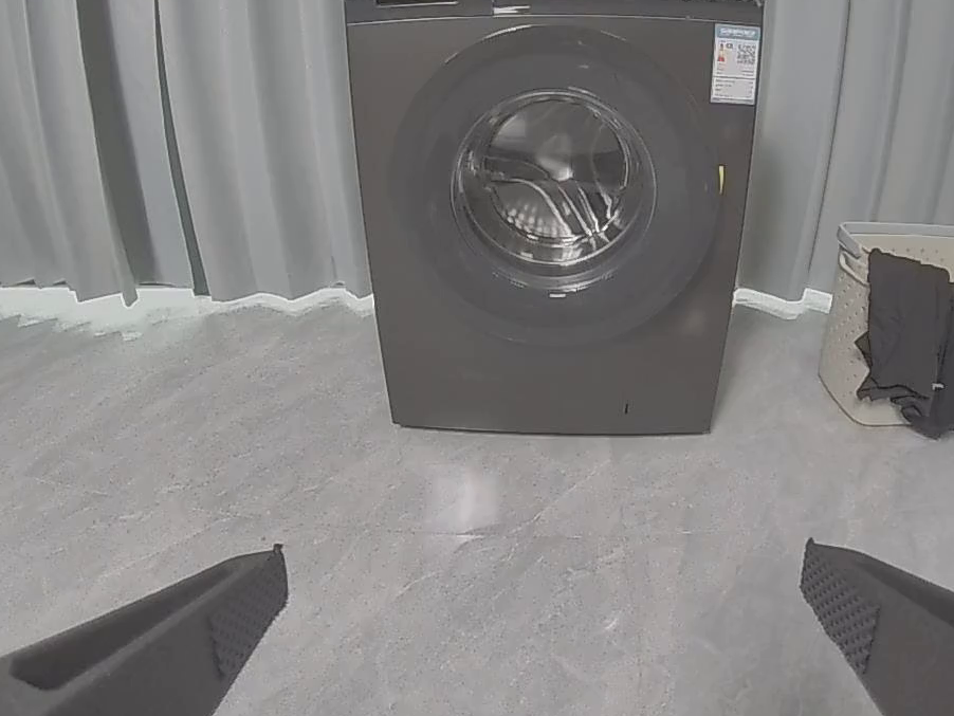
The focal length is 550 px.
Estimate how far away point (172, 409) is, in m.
1.041
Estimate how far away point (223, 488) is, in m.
0.844
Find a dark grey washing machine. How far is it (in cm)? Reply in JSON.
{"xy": [550, 87], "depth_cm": 72.3}
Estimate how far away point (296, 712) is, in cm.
51.1
